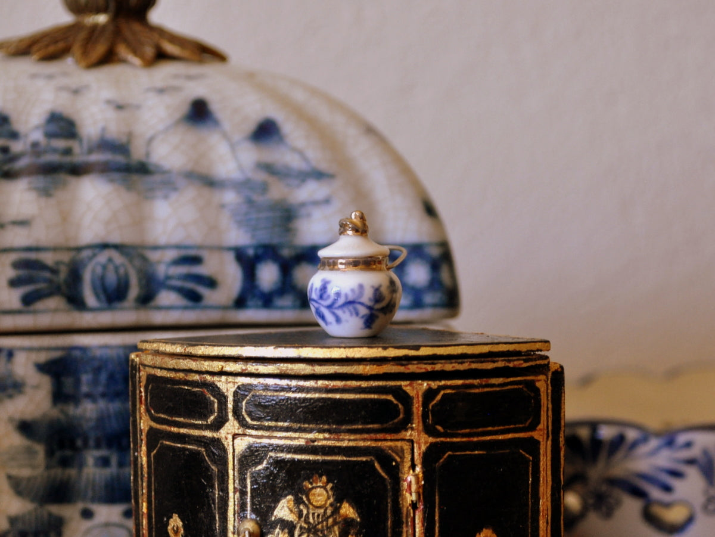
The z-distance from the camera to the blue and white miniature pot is 222 mm.
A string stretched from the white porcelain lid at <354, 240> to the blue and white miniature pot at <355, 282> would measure 8 mm.
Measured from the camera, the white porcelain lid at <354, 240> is 226 mm away.
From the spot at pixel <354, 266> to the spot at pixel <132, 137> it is 68 mm.
